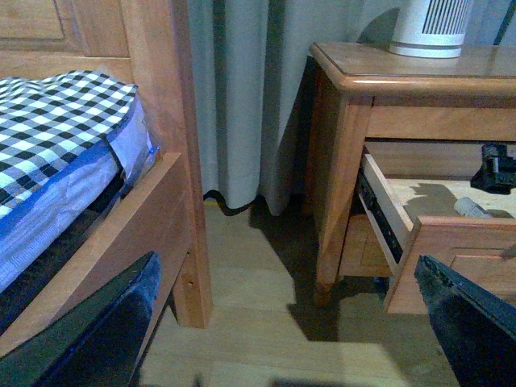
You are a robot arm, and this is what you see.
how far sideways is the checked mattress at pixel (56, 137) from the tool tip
Close to 17.4 cm to the left.
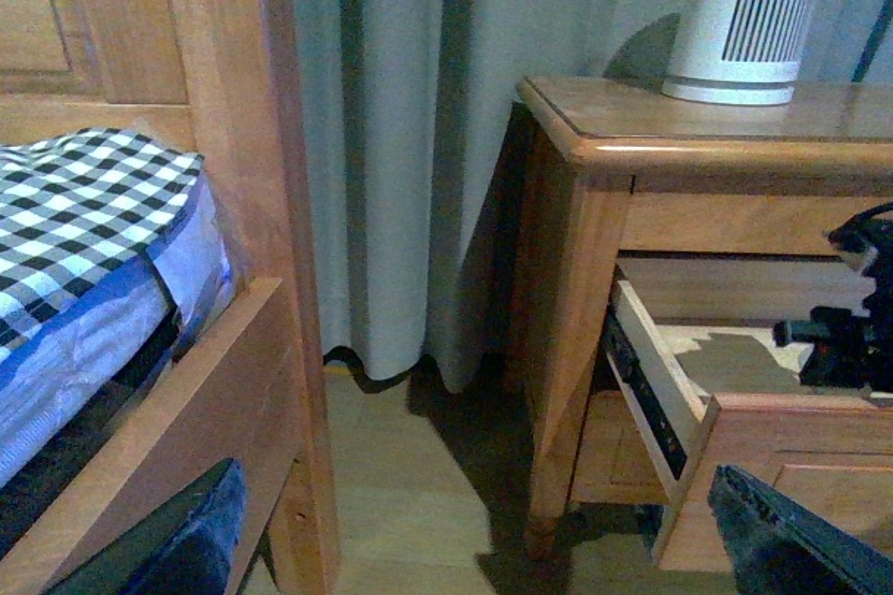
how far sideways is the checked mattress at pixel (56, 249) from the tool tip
Close to 17.5 cm to the left.
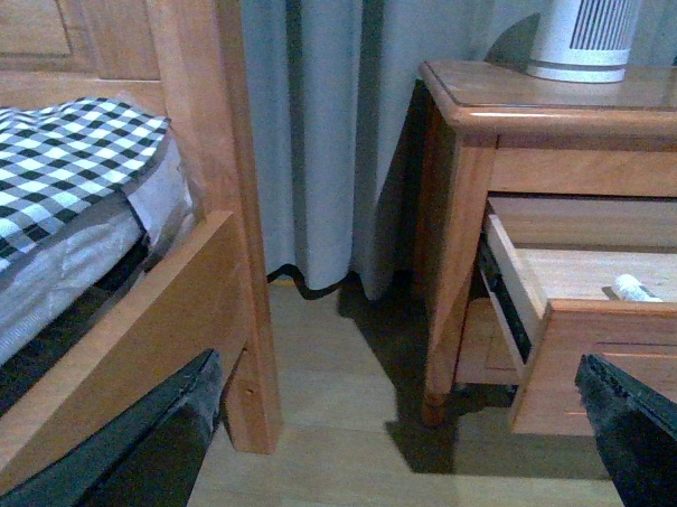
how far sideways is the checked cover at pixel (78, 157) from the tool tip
Close to 19.9 cm to the left.
